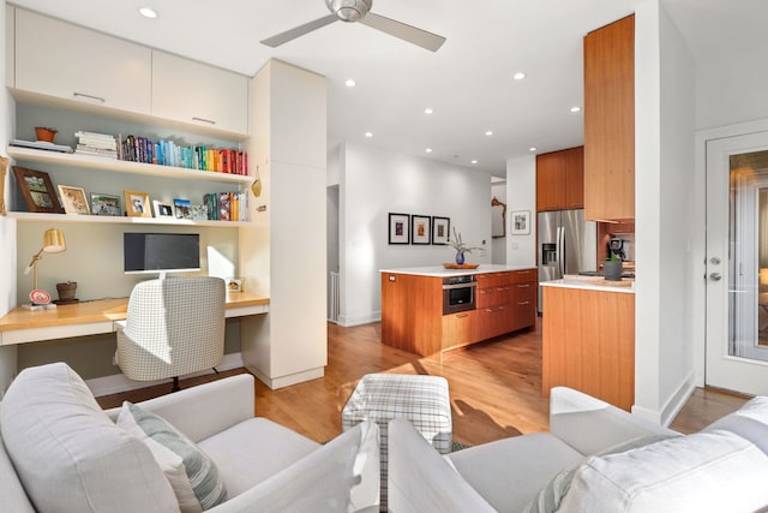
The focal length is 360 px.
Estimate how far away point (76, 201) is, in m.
2.55
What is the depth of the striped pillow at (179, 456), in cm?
89.0
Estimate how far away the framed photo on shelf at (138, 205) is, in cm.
284.4
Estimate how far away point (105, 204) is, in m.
2.73
